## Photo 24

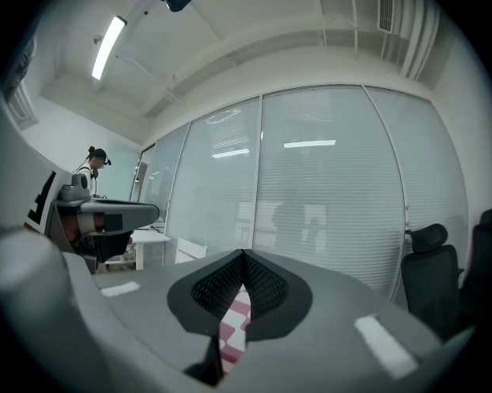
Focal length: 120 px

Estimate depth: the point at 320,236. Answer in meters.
0.62 metres
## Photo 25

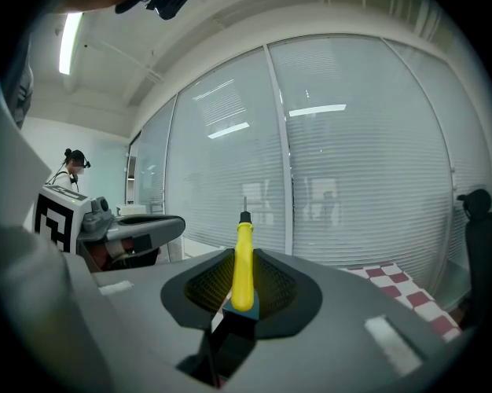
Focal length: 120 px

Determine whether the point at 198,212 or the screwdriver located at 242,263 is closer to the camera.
The screwdriver located at 242,263
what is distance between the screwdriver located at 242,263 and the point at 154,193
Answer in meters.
1.39 metres
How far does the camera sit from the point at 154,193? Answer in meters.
1.09 metres
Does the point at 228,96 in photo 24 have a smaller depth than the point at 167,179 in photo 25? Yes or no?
No
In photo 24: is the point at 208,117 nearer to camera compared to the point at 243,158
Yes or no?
No
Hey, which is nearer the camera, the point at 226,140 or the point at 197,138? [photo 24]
The point at 226,140
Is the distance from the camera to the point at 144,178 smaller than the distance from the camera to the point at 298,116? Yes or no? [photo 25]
No
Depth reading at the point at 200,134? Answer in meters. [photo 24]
1.27 metres
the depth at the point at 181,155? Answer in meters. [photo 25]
0.87 metres
